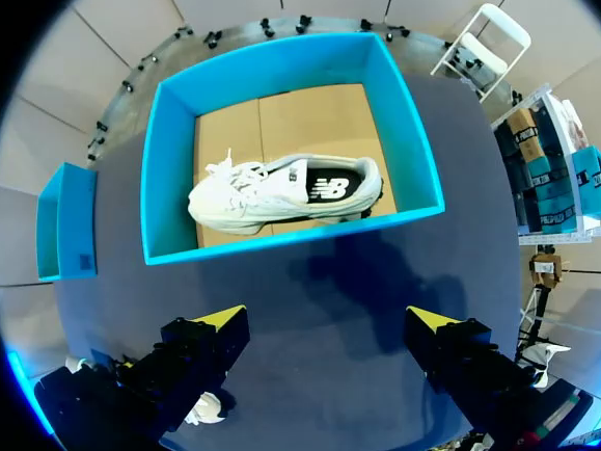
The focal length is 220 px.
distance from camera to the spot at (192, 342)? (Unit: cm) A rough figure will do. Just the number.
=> 7
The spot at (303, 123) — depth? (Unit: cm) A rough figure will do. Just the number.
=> 37
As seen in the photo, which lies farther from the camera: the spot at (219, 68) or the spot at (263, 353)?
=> spot at (263, 353)
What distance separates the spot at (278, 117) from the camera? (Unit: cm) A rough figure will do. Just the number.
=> 37
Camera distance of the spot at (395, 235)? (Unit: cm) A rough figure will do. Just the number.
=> 34
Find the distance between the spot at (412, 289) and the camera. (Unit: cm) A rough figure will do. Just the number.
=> 33
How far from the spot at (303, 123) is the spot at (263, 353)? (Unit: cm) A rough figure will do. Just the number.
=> 42
